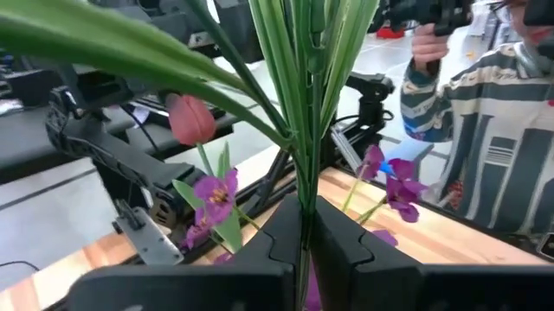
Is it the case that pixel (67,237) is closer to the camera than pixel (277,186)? nope
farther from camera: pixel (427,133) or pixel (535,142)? pixel (427,133)
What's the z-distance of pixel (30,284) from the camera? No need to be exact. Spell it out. forty-six centimetres
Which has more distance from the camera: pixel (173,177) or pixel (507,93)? pixel (507,93)
